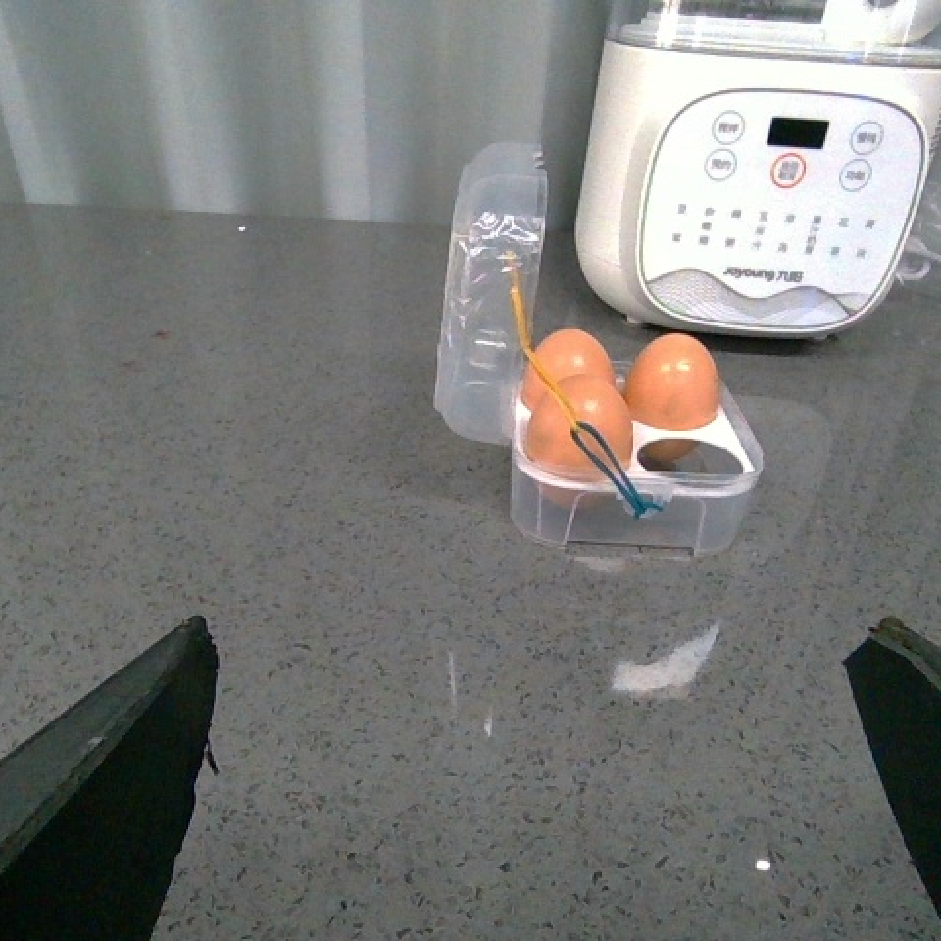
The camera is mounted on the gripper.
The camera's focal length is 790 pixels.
**Question:** Where is the white cooker at (779, 177) relative to my fingertips, in my own frame (centimeters)? Answer in a sentence.
**Answer:** Travel 16.6 cm to the right, 0.0 cm up and 37.9 cm forward.

